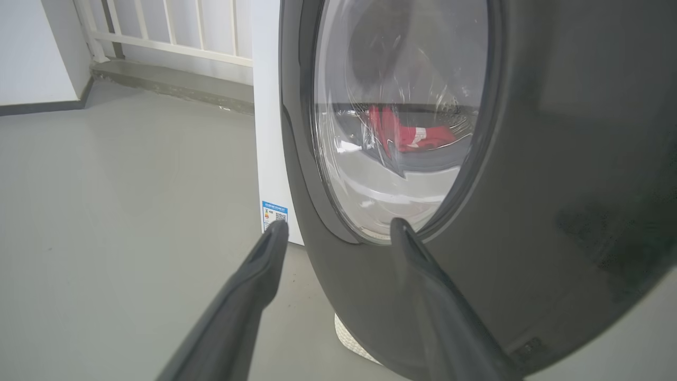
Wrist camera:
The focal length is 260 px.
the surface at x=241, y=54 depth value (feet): 4.1
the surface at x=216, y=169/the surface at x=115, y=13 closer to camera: surface at x=216, y=169
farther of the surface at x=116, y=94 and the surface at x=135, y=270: surface at x=116, y=94
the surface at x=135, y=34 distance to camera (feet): 4.4
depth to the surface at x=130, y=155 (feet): 3.1
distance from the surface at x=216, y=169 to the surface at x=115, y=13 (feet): 3.9
